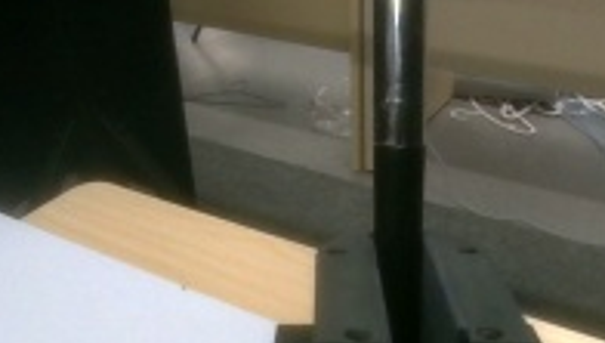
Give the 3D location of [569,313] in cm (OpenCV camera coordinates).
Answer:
(57.4, 30.4, 138.8)

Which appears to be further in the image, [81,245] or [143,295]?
[81,245]

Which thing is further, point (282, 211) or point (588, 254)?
point (282, 211)

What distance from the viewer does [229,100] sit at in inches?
94.82

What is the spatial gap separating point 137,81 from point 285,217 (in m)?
0.574

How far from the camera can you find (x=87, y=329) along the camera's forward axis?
41.2 cm

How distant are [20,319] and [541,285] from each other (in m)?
1.279

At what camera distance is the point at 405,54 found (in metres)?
0.094

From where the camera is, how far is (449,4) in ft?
5.252

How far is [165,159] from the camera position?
1459 mm

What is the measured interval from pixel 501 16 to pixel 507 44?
0.066 metres

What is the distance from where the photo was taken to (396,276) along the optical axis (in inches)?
3.84

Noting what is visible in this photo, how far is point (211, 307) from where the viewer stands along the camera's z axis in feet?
1.393

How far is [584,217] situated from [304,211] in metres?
0.723

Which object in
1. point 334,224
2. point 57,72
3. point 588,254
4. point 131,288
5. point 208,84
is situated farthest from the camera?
point 208,84

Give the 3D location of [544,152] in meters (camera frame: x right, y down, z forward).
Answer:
(0.718, -0.053, 1.966)

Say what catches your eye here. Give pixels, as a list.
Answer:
- thin black rod [393, 106]

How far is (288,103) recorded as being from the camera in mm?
2363
